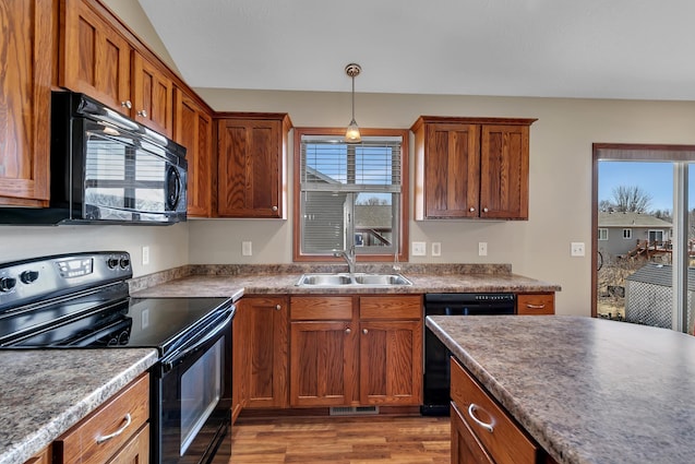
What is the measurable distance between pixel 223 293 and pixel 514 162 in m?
2.30

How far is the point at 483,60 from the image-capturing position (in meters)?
2.54

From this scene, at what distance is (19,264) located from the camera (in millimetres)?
1186

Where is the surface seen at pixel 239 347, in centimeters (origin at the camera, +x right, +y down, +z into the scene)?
(-70, 75, 207)

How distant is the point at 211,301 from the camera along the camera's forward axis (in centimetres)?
171

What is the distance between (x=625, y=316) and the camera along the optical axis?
119 inches

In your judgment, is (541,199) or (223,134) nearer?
(223,134)

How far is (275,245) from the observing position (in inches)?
110

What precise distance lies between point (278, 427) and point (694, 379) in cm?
208

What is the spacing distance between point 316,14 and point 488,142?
5.06 feet

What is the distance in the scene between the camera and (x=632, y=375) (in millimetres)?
797

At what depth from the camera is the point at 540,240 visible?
2.87 meters

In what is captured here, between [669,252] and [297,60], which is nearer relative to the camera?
[297,60]

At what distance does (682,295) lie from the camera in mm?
2940

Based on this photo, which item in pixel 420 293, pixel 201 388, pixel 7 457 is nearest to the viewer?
pixel 7 457

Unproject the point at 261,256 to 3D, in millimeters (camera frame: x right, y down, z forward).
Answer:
(-748, 209, 2786)

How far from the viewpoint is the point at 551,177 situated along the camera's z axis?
112 inches

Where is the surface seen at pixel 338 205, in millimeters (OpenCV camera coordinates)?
(-78, -235, 2889)

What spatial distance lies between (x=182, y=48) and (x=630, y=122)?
382 cm

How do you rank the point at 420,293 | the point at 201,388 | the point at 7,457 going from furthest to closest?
the point at 420,293 > the point at 201,388 > the point at 7,457

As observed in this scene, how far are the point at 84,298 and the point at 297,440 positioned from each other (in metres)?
1.43

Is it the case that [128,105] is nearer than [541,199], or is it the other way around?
[128,105]

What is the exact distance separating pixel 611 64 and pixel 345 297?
109 inches
